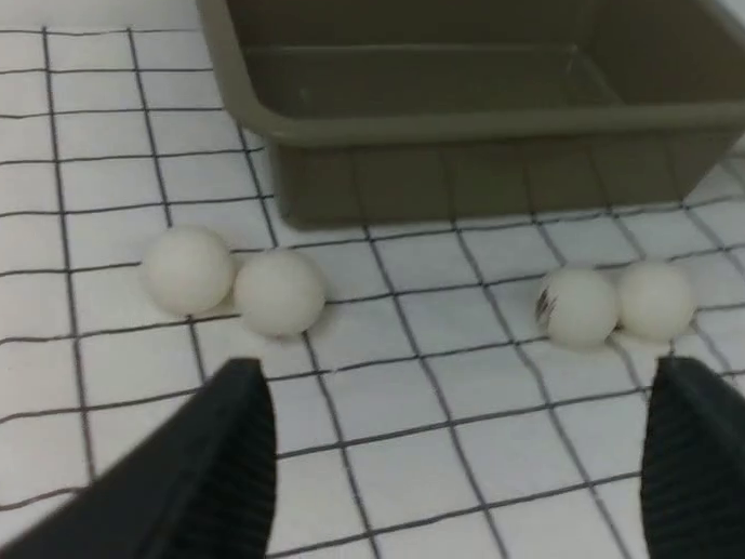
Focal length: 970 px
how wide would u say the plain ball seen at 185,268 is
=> In reality, the plain ball seen at 185,268 is 41 millimetres wide.
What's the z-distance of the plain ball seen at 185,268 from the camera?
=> The camera sees the plain ball seen at 185,268 at a depth of 428 millimetres.
